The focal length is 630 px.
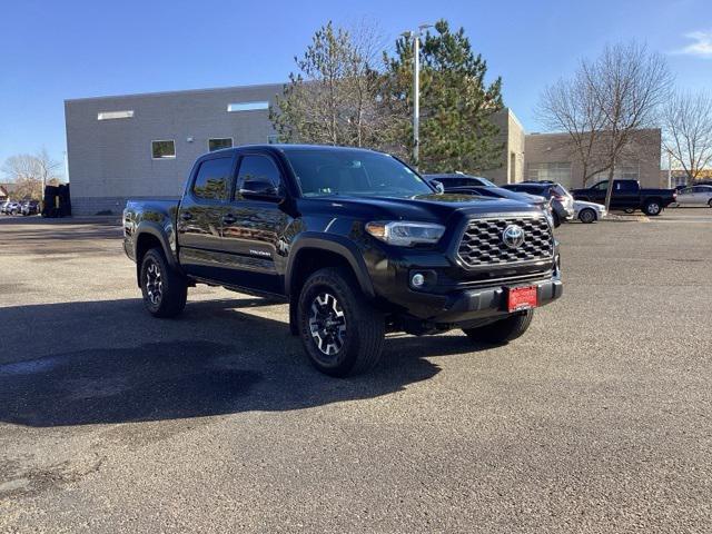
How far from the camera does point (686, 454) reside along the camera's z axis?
3668mm

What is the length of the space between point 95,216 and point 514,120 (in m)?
28.9

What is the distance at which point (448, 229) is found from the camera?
15.4 feet

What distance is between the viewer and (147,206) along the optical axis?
8.19 metres

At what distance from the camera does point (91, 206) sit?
41.7 meters

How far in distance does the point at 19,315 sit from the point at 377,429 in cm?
611

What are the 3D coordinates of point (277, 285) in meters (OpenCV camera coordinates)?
(-0.73, 0.17, 5.89)

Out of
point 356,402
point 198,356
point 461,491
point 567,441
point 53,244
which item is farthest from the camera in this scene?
point 53,244

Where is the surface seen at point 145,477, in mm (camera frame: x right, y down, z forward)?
(-1166, 1166, 3506)

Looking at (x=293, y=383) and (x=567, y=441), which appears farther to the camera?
(x=293, y=383)

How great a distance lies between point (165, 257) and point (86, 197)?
37.3 m

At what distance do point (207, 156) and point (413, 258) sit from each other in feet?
12.1

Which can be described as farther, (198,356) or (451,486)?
(198,356)

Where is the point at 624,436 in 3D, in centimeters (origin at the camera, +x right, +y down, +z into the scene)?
(167, 106, 394)

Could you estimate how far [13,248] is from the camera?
62.0ft

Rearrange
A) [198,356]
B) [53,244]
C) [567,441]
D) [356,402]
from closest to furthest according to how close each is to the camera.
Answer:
[567,441] → [356,402] → [198,356] → [53,244]

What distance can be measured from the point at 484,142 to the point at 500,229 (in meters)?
29.8

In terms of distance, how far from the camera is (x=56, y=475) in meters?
3.55

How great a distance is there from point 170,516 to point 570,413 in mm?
2713

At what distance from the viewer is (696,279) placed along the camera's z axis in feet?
33.8

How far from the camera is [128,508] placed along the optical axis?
10.3ft

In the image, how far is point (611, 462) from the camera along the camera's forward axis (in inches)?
141
